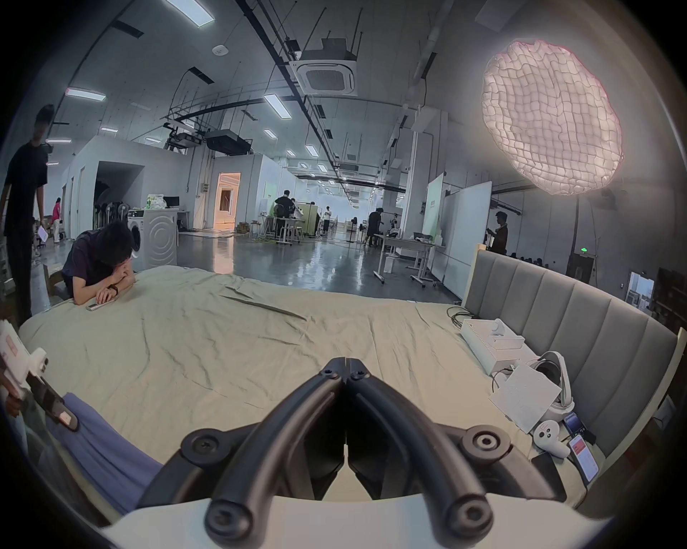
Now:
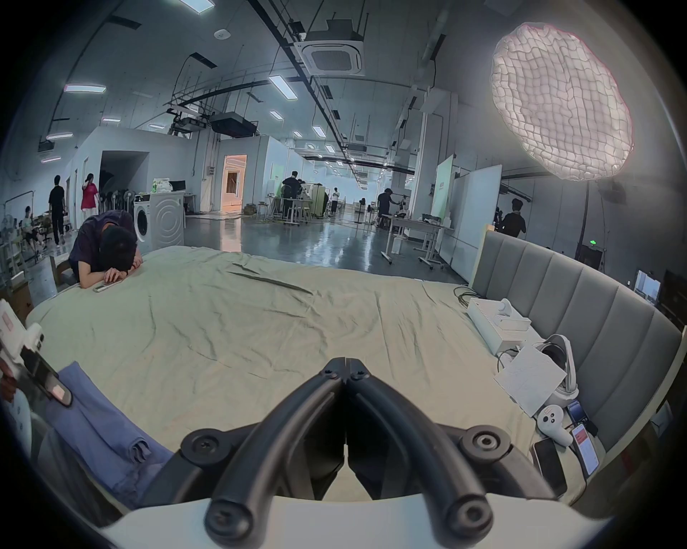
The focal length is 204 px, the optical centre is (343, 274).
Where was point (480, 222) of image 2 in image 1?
[471, 239]
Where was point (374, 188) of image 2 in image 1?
[366, 207]
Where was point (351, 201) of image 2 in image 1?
[343, 220]
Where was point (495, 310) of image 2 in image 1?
[488, 330]
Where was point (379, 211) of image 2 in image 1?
[370, 229]
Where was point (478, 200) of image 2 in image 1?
[469, 217]
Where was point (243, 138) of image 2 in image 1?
[237, 156]
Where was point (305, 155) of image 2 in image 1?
[298, 174]
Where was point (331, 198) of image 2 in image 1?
[323, 217]
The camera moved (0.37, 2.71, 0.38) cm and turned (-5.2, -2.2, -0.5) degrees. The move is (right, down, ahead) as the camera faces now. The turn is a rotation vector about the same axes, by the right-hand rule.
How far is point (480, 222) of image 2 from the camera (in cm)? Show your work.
Same point in image 1: (471, 239)
Lens distortion: too large to triangulate
Depth by eye ≈ 248.1 cm
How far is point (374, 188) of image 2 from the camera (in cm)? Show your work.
Same point in image 1: (366, 207)
Lens distortion: small
Without the rotation = (366, 207) rotated by (5.2, 2.2, 0.5) degrees = (376, 186)
Disparity in x = 376 − 374 = 2 px, too small to triangulate
Depth by eye ≈ 660.1 cm
